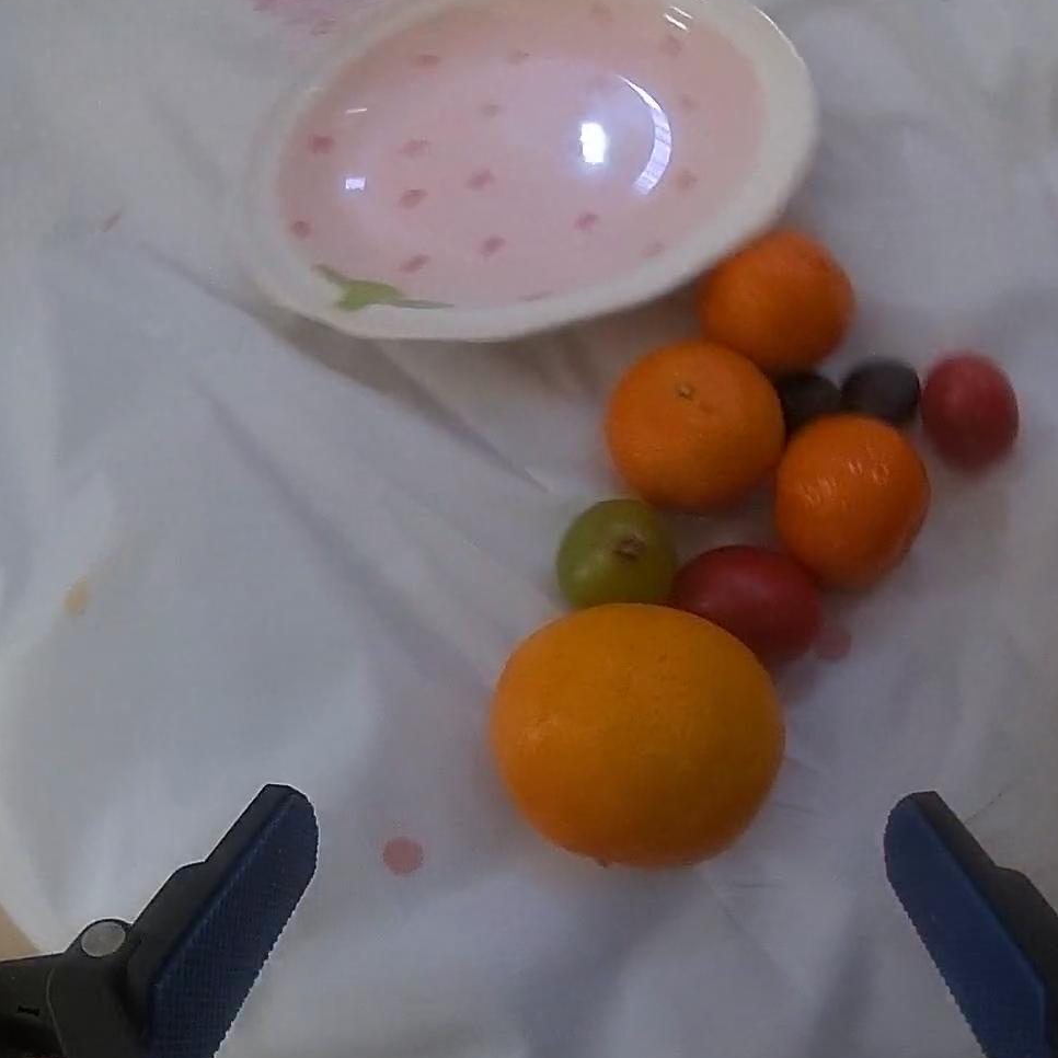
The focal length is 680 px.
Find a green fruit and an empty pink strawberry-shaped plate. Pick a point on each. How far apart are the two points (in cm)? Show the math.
Green fruit: pixel (616, 552), depth ~ 15.1 cm
Empty pink strawberry-shaped plate: pixel (785, 105), depth ~ 16.1 cm
Difference across the image ~ 15.2 cm
Depth difference = 16.1 - 15.1 = 1.0 cm
Straight-line distance = sqrt(difference across the image**2 + depth difference**2) = sqrt(15.2**2 + 1.0**2) = 15.2 cm
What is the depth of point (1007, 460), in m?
0.163
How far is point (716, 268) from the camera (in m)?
0.156
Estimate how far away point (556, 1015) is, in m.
0.147
